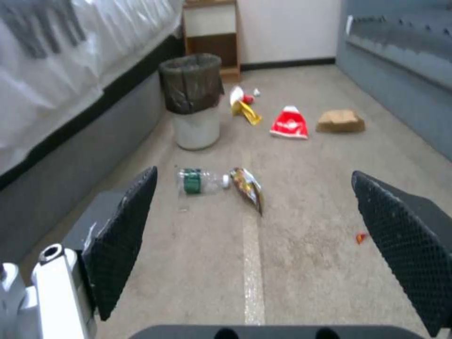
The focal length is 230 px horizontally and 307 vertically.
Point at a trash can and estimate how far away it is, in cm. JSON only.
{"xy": [193, 91], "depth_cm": 86.2}
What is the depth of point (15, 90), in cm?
45.5
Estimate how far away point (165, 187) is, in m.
0.79
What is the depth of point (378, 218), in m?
0.10
